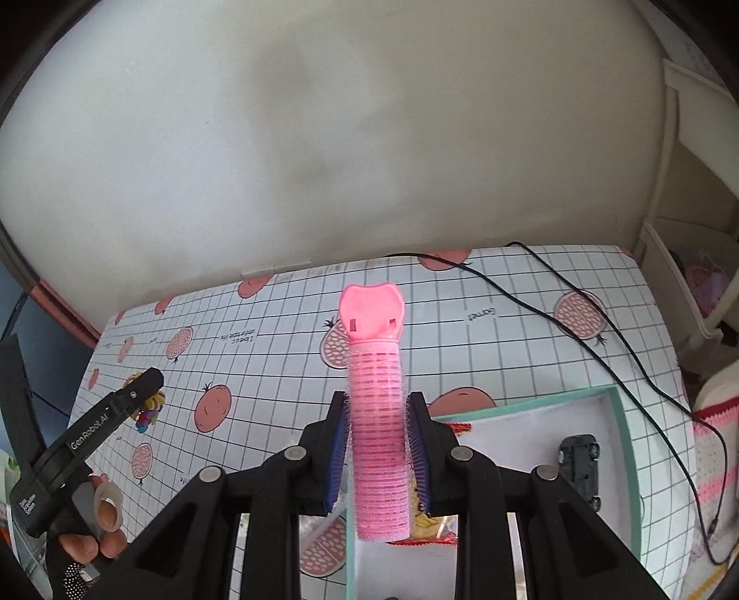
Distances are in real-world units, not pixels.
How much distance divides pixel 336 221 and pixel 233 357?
255mm

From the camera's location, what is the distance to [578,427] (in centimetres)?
18.5

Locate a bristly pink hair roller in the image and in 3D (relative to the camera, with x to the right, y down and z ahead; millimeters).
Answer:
(378, 416), at (2, 35, 105)

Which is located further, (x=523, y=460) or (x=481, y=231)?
(x=481, y=231)

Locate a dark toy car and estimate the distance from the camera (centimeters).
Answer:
(580, 464), 14.9 centimeters

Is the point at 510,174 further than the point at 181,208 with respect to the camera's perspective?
No

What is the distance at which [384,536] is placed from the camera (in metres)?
0.094

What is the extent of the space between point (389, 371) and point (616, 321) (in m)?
0.280

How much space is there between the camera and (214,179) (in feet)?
1.181

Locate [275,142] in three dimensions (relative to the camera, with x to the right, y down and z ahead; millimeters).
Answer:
(-133, -249, 312)

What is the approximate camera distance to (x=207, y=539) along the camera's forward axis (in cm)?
4.3

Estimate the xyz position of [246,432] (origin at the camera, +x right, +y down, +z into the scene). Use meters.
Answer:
(-0.142, 0.120, 0.280)

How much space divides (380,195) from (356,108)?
0.437 ft

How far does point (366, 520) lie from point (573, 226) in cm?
46.3

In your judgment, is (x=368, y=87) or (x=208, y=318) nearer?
(x=368, y=87)

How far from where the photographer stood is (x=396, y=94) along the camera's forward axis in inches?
9.76

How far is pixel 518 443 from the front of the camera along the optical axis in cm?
19.8

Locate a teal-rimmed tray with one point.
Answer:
(624, 429)

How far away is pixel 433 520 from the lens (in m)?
0.165

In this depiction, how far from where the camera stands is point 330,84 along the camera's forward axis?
241 mm
